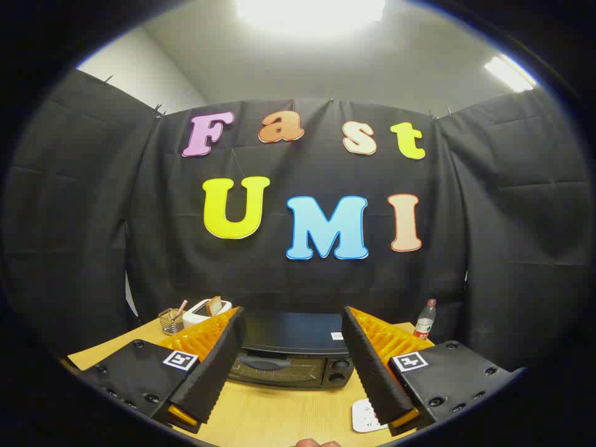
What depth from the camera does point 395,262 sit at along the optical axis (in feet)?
2.706

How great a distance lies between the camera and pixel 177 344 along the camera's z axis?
2.75 inches

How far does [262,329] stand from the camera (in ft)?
1.484

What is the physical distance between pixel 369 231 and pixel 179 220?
874 mm

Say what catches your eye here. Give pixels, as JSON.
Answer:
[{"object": "dark wire-mesh cup", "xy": [171, 321]}, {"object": "white toaster", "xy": [206, 310]}]

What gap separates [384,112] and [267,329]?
1.296 meters

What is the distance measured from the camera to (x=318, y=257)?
827 mm

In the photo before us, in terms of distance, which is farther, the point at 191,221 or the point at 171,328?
the point at 191,221

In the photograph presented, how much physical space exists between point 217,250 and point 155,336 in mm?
536

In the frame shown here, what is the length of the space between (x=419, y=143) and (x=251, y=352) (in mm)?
1282

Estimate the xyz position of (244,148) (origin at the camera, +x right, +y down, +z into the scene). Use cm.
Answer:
(-25.4, -41.5, 87.2)

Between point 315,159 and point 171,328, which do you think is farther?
point 315,159

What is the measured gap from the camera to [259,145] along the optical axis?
2.866 feet

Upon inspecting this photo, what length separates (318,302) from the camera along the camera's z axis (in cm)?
80.6

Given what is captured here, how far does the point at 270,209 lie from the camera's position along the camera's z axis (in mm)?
845

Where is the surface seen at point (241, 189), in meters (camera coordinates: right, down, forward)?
(-0.251, -0.172, 0.851)

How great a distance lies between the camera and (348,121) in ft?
2.936
